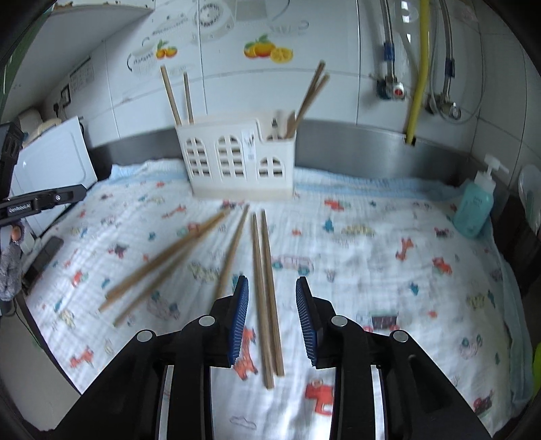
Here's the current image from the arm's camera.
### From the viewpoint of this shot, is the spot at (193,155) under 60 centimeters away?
yes

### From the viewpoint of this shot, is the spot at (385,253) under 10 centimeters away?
no

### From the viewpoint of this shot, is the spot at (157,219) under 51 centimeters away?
yes

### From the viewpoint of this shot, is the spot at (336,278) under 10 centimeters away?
no

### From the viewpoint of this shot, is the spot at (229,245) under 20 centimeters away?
no

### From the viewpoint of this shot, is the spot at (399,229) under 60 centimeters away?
yes

